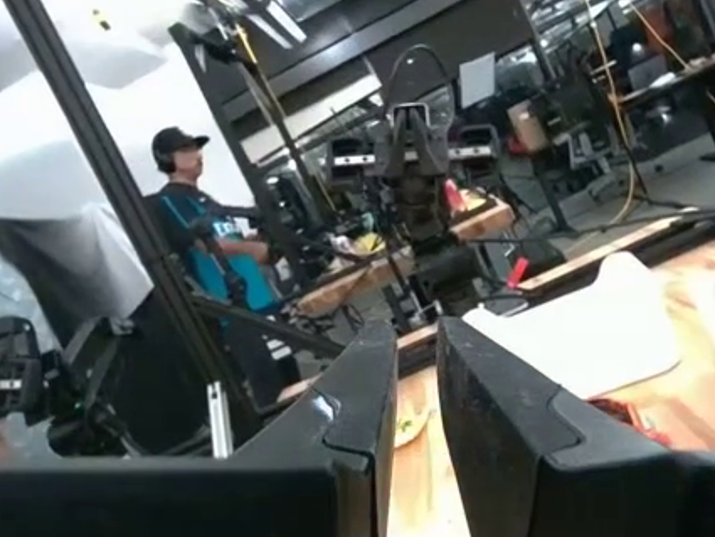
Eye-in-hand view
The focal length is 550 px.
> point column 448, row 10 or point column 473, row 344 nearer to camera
point column 473, row 344
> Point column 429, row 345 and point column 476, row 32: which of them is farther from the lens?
point column 476, row 32
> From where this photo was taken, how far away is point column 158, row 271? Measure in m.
about 0.774m
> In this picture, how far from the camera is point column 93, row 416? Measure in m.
about 0.832m
